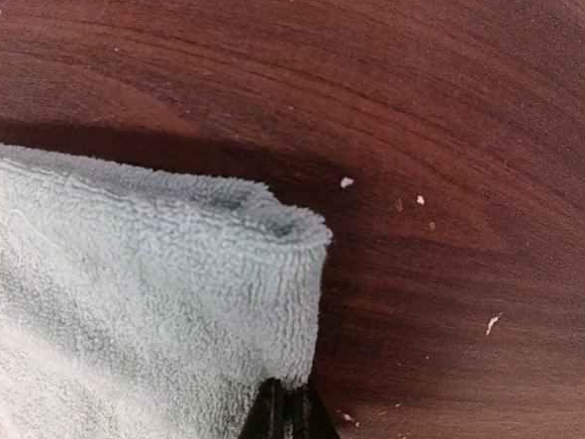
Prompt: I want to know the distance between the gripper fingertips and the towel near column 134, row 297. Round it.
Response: Something like 0.05 m.

